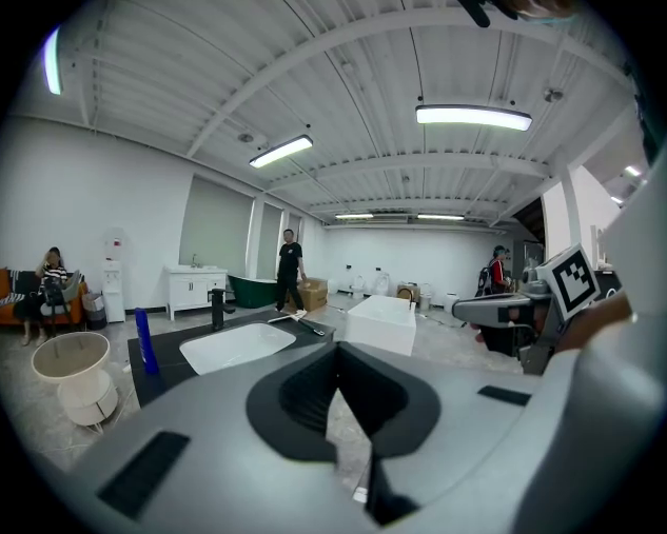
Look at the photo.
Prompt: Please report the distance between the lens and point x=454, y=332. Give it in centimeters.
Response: approx. 243 cm

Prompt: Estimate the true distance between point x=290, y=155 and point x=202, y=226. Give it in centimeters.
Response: approx. 207 cm

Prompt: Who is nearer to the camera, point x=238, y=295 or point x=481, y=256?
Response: point x=238, y=295

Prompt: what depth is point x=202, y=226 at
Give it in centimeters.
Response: approx. 246 cm

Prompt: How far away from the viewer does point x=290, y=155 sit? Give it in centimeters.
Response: approx. 232 cm

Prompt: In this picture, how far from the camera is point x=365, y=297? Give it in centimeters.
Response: approx. 522 cm

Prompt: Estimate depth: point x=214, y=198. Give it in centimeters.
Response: approx. 256 cm

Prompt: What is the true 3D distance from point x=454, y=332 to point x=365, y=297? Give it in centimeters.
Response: approx. 304 cm

